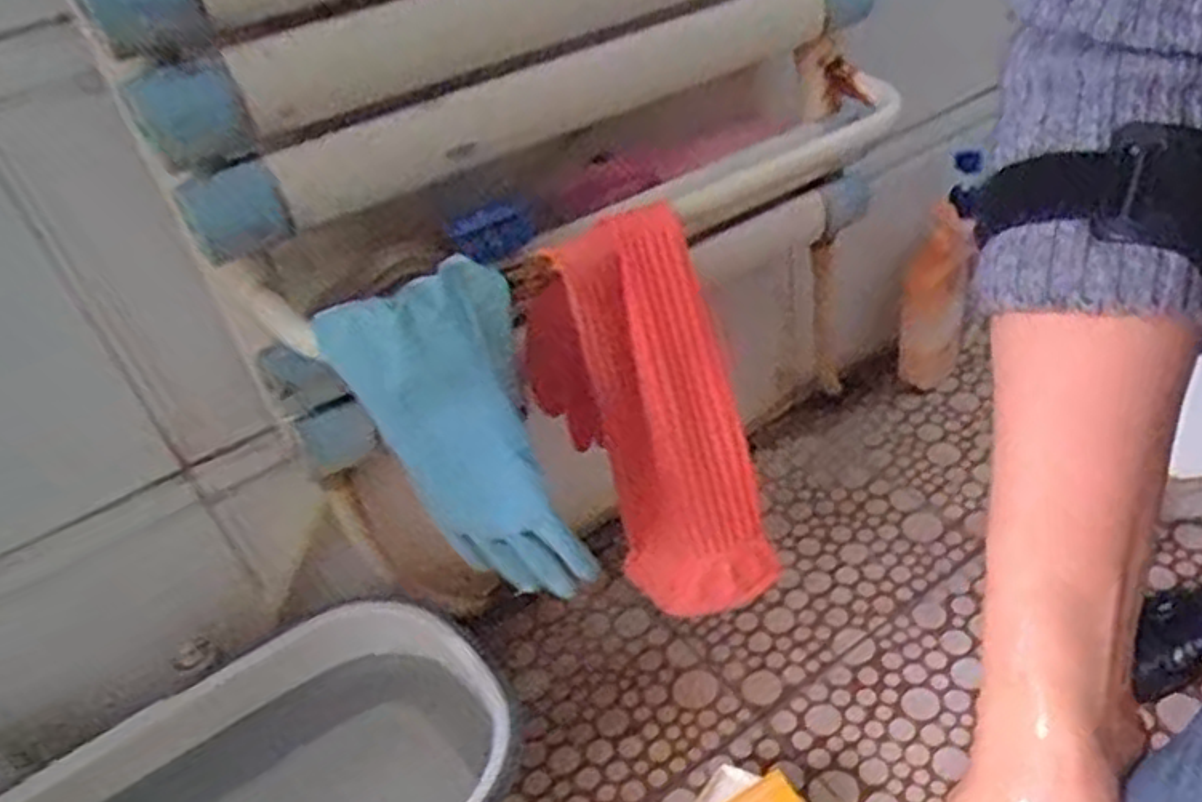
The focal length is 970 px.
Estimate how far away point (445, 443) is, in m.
0.58
